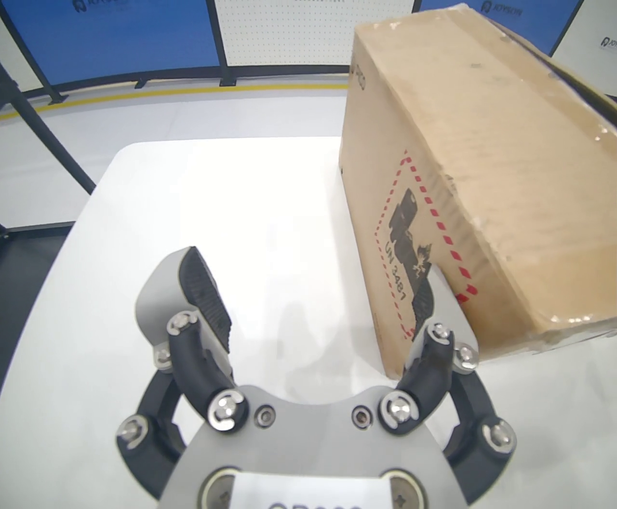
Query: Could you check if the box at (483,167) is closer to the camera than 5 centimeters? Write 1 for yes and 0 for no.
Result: 0
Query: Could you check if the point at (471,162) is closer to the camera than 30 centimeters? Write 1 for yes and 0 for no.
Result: 1
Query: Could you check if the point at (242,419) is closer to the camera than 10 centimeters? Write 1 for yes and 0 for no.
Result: 1
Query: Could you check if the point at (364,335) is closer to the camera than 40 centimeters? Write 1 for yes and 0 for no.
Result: 1
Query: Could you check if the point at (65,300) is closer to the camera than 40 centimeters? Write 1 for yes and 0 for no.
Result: 1
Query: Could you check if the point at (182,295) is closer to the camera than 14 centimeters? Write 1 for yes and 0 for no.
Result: 1
